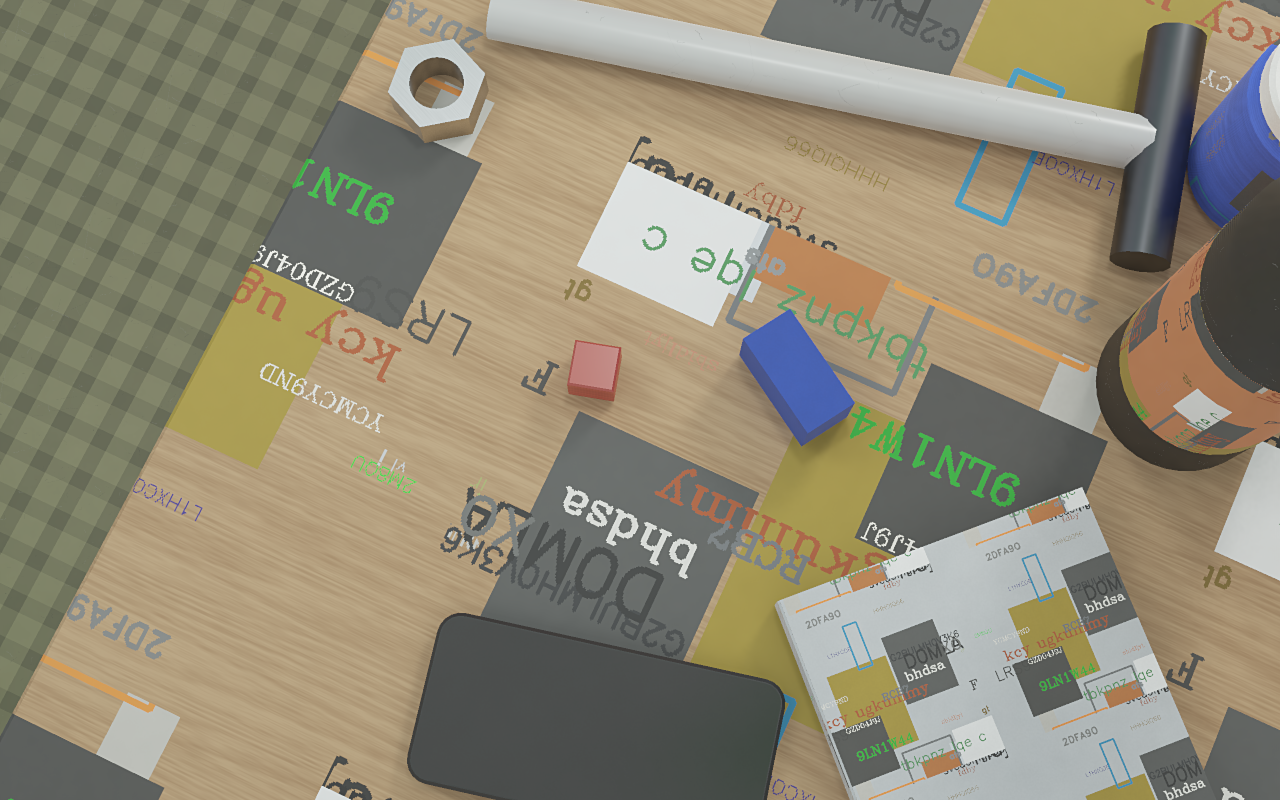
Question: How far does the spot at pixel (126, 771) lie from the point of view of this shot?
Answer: About 75.5 centimeters from the camera.

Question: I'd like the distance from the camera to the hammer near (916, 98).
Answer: Roughly 79.5 centimeters from the viewpoint.

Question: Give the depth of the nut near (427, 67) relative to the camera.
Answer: Maybe 81.1 centimeters.

